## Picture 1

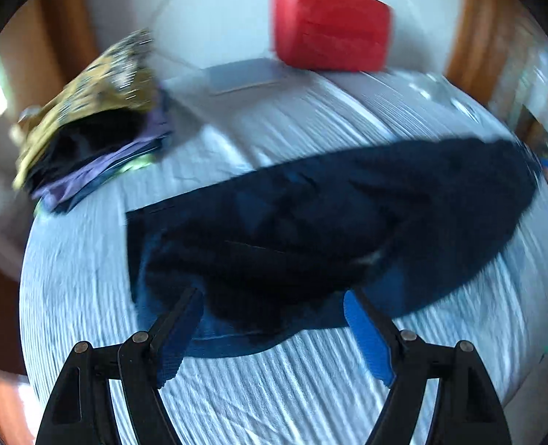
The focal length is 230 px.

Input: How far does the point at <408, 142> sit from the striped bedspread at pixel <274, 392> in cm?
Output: 38 cm
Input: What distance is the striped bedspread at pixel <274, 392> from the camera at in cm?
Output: 15 cm
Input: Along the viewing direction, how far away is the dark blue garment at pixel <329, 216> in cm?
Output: 24 cm
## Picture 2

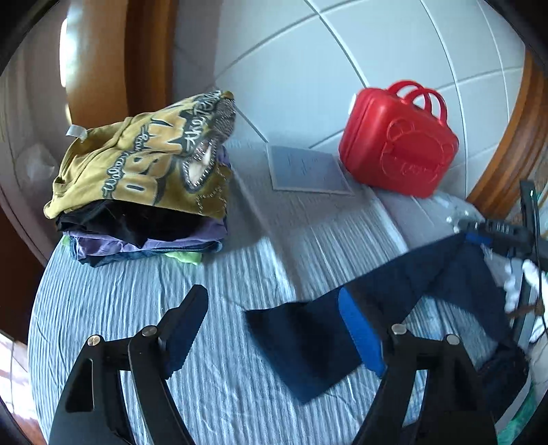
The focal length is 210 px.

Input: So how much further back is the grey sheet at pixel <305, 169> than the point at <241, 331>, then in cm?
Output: 24 cm
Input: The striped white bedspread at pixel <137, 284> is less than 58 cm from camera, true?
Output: yep
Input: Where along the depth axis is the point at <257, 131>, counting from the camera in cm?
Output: 68 cm
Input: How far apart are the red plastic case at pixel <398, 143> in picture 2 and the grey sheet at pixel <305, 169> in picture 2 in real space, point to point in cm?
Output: 23 cm
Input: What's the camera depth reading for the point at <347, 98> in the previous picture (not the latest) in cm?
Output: 39 cm
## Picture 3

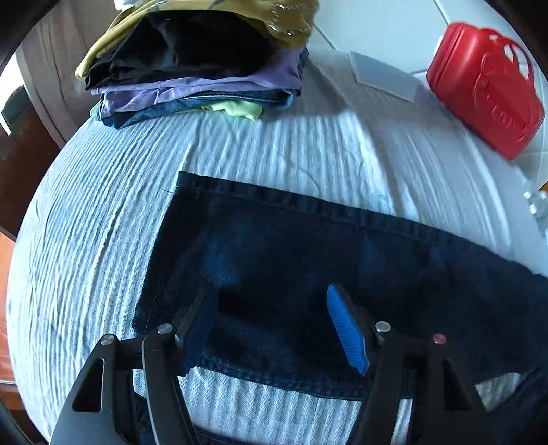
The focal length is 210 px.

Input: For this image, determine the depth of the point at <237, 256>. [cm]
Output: 13 cm
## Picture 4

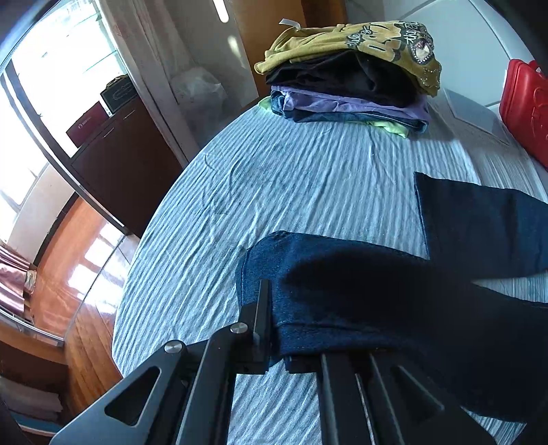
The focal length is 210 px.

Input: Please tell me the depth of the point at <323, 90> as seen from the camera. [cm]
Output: 27 cm
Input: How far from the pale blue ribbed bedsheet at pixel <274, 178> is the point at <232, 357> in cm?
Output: 23 cm
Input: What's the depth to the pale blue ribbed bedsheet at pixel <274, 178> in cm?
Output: 26 cm
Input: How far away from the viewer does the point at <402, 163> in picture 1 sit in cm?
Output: 28 cm
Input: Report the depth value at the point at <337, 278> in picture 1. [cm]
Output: 20 cm
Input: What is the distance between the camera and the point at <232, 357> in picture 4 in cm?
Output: 7 cm
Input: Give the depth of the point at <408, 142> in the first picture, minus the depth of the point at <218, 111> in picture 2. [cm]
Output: 8 cm
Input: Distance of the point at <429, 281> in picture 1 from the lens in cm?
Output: 20 cm
